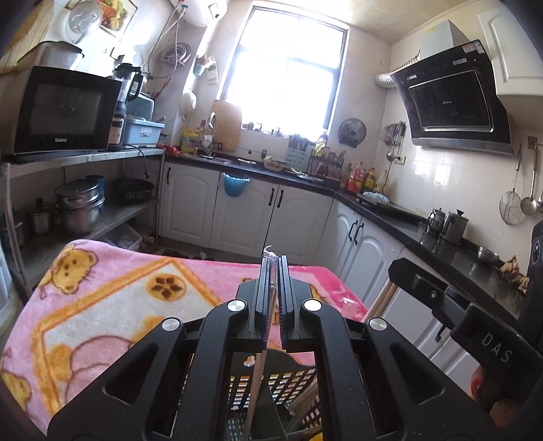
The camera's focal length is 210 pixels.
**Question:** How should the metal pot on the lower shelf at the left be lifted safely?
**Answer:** It should be gripped firmly on both sides and kept level, so that it neither tips nor knocks the items beside it.

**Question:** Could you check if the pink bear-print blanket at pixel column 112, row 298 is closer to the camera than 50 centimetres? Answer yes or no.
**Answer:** yes

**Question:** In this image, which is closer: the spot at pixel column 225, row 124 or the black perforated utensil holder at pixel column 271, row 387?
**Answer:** the black perforated utensil holder at pixel column 271, row 387

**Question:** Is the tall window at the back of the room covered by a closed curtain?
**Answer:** No, the window is uncovered and bright light is coming through it.

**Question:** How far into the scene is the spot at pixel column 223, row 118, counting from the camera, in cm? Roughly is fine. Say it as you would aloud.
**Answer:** one hundred seventy-five centimetres

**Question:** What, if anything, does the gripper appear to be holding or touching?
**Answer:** The gripper's fingertips appear to be at a thin, light-brown stick.

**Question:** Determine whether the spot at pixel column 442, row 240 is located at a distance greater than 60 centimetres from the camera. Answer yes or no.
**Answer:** yes

